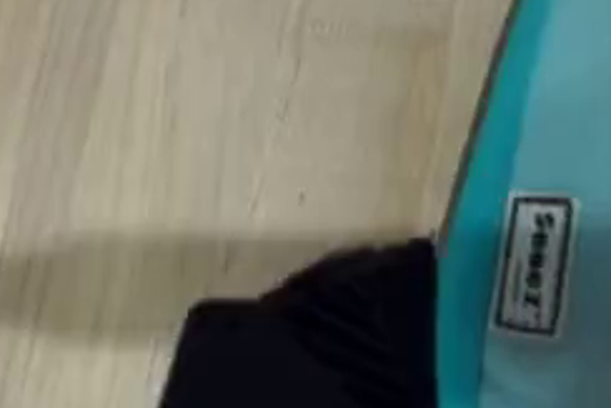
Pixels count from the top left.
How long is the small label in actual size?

33 mm

